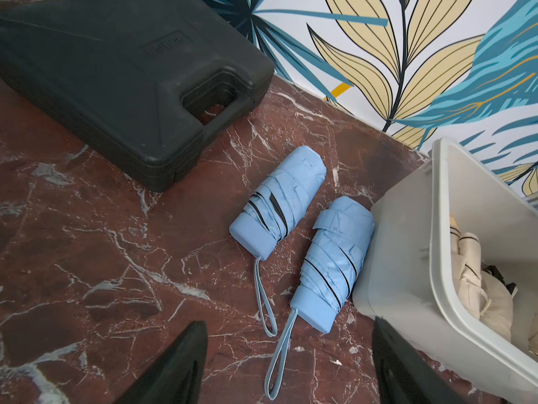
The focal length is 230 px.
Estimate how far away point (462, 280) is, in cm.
26.9
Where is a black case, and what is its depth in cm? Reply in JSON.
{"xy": [123, 68], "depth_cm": 22.0}
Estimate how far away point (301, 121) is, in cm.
40.1
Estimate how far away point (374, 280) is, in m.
0.263
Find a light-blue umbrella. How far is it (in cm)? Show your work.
Location: (334, 260)
Edge pixels: (294, 293), (341, 308)
Apparent span = √((341 - 294)² + (308 - 293)²) = 49 px
Physical span ≈ 5.6 cm
Depth = focal length · physical span / apparent span = 230 · 5.6 / 49 = 26.3 cm
